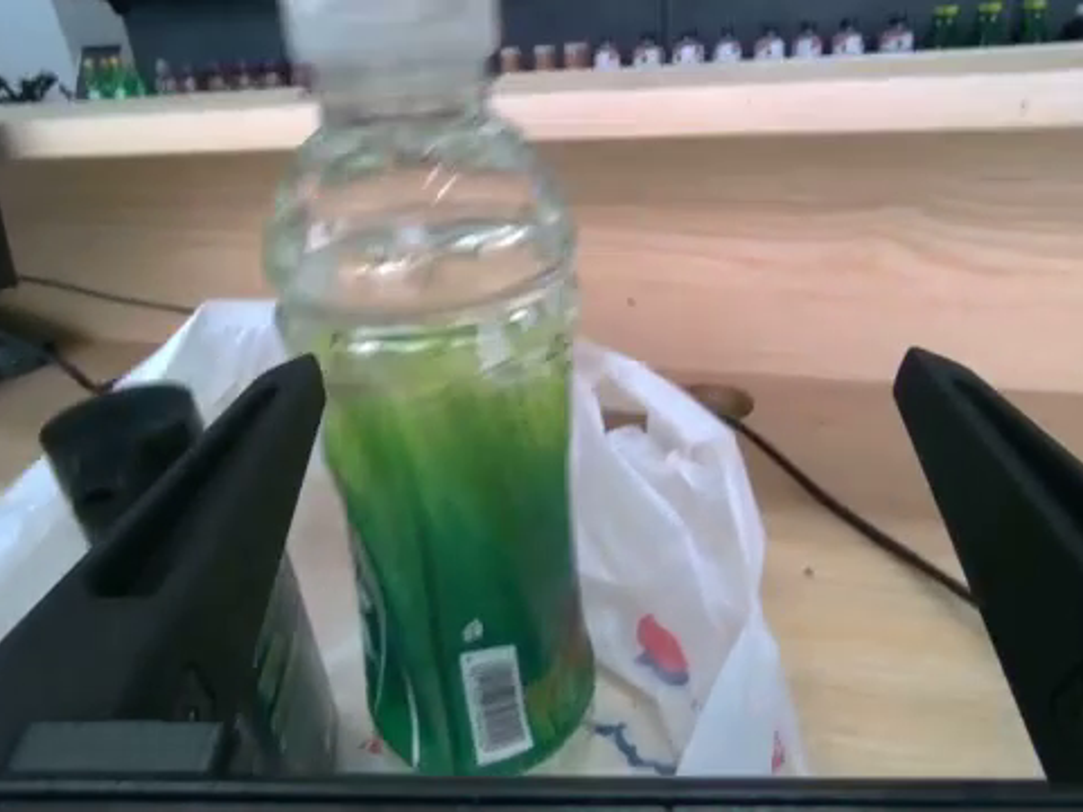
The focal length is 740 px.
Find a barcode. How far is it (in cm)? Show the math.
Pixel: (492, 700)
Edge pixels: (469, 709), (524, 699)
Size in the image = sqrt((524 - 469)^2 + (709 - 699)^2) = 56 px
Physical size ≈ 1.6 cm
Distance from the camera = focal length * physical size / size in the image = 740 * 1.6 / 56 = 21.1 cm
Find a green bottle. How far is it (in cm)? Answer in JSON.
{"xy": [434, 452], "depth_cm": 17.2}
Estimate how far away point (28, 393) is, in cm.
55.8
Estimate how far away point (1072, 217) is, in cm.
39.7
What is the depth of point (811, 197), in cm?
42.6
